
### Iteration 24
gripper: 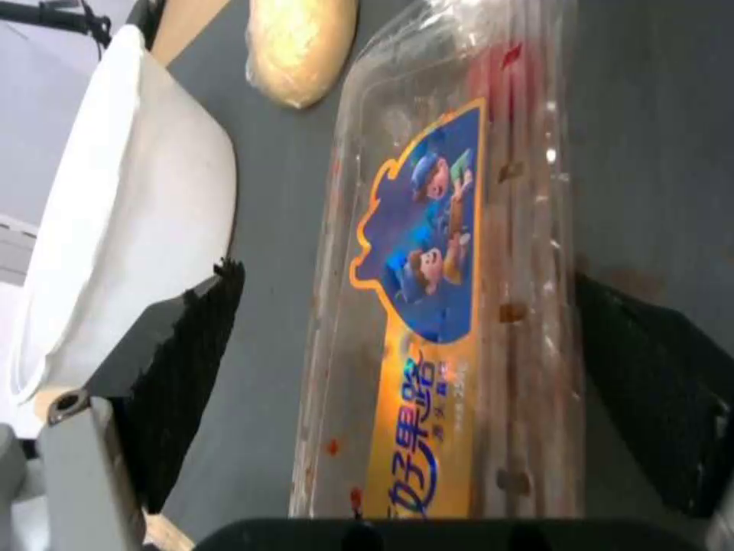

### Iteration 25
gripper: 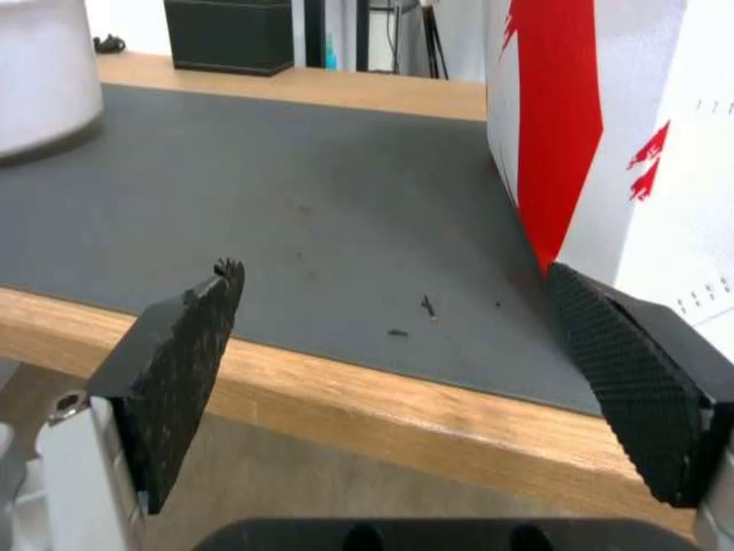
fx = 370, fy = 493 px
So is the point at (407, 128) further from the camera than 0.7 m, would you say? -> No.
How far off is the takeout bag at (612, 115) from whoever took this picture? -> Around 0.157 m.
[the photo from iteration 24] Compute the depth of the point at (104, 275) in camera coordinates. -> Around 0.223 m.
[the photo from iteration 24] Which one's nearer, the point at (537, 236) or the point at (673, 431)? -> The point at (673, 431).
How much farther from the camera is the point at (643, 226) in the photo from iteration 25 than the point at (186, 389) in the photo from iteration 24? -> 0.068 m.
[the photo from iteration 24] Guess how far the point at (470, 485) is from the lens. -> Around 0.104 m.
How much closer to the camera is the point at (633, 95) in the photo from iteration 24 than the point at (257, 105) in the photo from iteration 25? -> 0.393 m.
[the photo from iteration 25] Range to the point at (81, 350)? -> Around 0.207 m.
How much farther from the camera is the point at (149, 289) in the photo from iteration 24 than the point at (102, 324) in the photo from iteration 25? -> 0.034 m.
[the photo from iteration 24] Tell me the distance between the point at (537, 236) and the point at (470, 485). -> Around 0.059 m.
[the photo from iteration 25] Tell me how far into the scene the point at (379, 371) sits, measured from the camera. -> Around 0.188 m.
